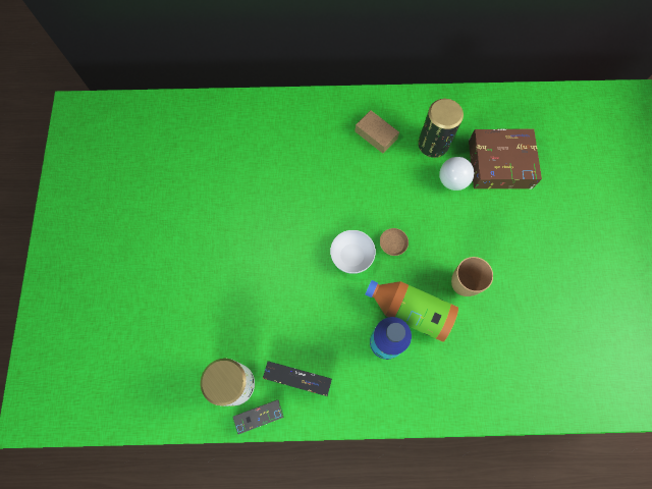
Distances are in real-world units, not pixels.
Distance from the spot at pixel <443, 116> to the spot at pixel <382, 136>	141 millimetres
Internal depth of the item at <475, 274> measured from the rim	76 millimetres
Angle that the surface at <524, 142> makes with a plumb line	90°
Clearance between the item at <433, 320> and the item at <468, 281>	26 millimetres
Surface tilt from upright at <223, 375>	90°
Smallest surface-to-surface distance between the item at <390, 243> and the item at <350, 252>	17 millimetres
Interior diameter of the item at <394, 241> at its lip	54 millimetres
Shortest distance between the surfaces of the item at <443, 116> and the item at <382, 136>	43 millimetres
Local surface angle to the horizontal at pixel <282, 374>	0°
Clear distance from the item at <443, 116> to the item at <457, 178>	25 millimetres
